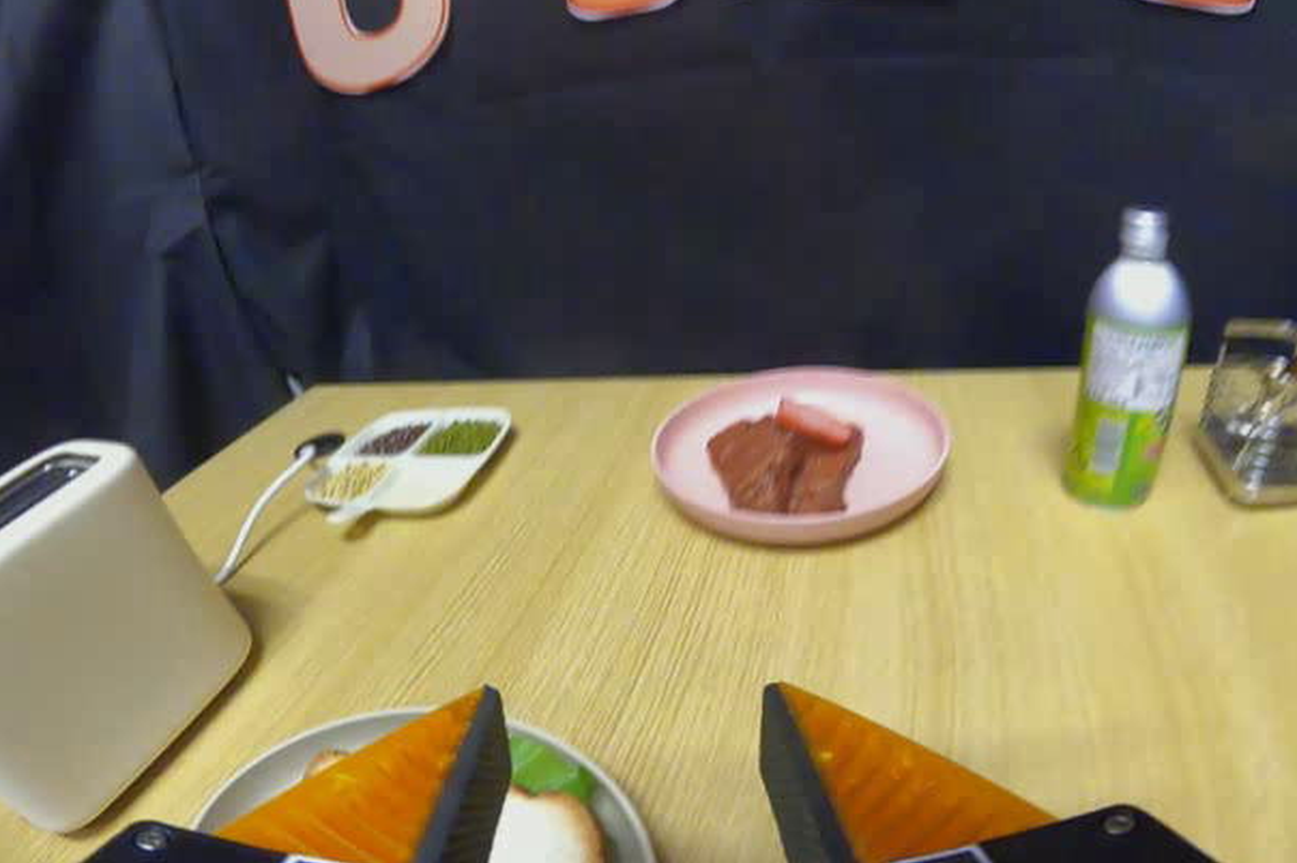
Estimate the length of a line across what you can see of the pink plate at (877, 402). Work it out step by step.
True size ≈ 20.7 cm
Edges: (653, 456), (945, 456)
Size in pixels = 945 − 653 = 292 px
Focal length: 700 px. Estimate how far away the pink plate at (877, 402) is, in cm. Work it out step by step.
Depth = focal length × true size ÷ size in pixels = 700 × 20.7 ÷ 292 = 49.6 cm
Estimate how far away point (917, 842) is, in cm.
7.6
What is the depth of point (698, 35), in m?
0.566
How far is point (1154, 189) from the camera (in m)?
0.474
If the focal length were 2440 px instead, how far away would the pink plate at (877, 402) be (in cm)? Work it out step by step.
Depth = focal length × true size ÷ size in pixels = 2440 × 20.7 ÷ 292 = 173.0 cm
